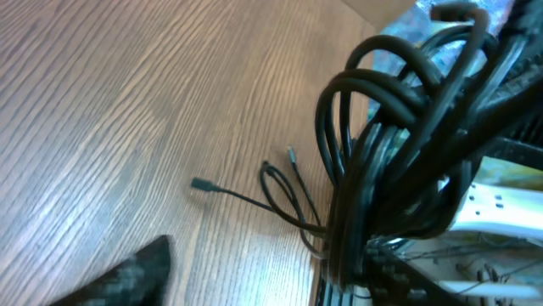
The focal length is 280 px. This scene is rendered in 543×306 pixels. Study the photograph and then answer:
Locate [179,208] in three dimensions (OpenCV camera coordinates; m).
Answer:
(-0.120, 0.071, 0.355)

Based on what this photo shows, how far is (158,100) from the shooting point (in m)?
0.387

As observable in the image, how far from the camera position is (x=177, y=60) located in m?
0.422

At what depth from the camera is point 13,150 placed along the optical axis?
0.292 meters

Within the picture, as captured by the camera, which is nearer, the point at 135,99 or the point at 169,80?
the point at 135,99

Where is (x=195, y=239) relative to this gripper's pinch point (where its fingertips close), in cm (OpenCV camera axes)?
(-9.7, 7.6, 25.7)

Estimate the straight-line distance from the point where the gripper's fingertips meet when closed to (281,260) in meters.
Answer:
0.329

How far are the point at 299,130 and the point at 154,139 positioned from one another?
0.799ft

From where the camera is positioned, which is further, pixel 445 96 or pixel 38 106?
pixel 38 106

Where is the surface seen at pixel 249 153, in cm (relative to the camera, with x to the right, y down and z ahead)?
(-3.6, 0.0, 43.1)

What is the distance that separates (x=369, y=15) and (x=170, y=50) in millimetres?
554

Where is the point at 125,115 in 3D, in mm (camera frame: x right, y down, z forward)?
(-193, -50, 359)

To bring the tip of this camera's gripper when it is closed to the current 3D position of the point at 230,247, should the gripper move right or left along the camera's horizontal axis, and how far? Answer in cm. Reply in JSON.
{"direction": "left", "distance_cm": 5.6}

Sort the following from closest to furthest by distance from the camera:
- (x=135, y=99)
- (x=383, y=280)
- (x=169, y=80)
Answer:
(x=383, y=280), (x=135, y=99), (x=169, y=80)

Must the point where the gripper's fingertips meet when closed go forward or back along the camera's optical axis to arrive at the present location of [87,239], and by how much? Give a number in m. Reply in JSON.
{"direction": "forward", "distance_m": 0.203}

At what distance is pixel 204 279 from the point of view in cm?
34.3

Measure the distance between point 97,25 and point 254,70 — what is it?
0.794 ft

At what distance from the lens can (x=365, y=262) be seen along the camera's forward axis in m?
0.092

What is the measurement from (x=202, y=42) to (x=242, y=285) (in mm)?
376

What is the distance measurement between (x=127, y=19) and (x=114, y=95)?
0.129m

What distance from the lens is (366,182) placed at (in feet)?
0.307

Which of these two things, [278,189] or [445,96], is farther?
[278,189]

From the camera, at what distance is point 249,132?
0.444m

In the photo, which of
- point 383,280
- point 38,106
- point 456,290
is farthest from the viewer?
point 456,290

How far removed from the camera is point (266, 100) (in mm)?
483

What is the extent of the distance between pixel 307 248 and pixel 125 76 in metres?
0.363

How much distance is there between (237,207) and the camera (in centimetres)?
39.4
